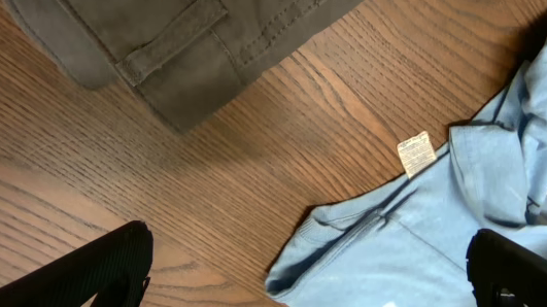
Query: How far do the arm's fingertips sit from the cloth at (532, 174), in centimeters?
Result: 26.6cm.
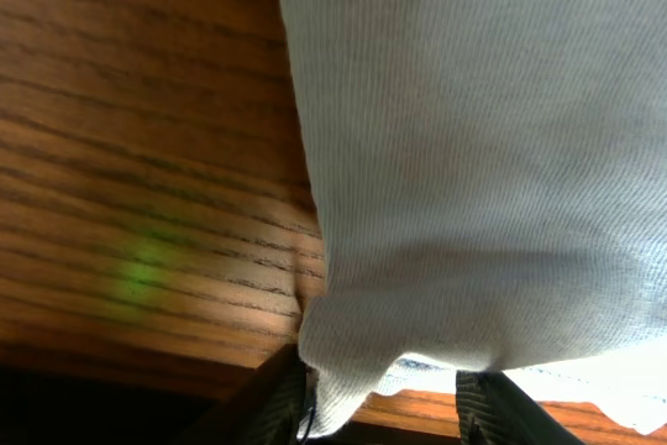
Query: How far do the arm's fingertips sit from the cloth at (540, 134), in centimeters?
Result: 6.3cm.
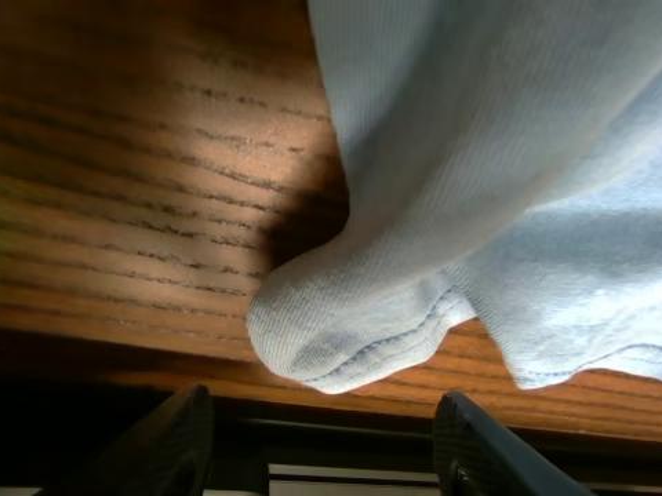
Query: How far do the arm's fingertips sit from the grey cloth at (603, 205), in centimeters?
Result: 7.1cm.
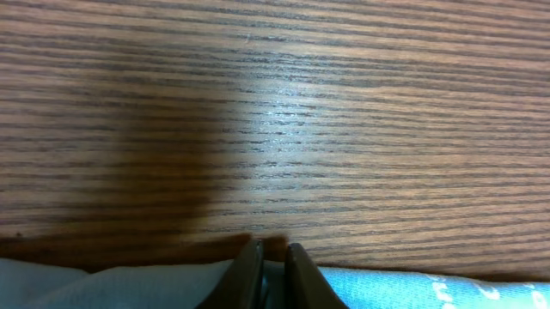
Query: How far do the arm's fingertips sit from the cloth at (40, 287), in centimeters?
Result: 6.9cm.
